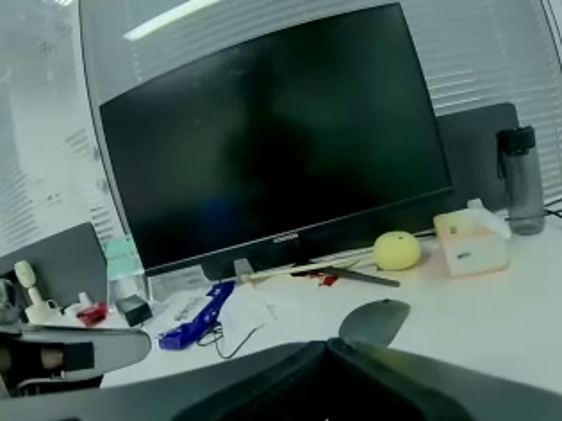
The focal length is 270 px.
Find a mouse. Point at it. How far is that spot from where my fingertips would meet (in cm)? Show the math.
Where the fingertips would meet: at (306, 335), depth: about 10.7 cm
Mouse: at (373, 320), depth: about 34.4 cm
Ahead = object depth - fingertip depth = 34.4 - 10.7 = 23.7 cm
Right of the fingertips: about 7.4 cm
Down from the fingertips: about 9.8 cm
Distance = sqrt(ahead^2 + right^2 + down^2) = sqrt(23.7^2 + 7.4^2 + 9.8^2) = 26.7 cm
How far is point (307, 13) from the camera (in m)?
0.545
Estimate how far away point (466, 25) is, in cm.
53.2
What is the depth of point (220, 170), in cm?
44.8
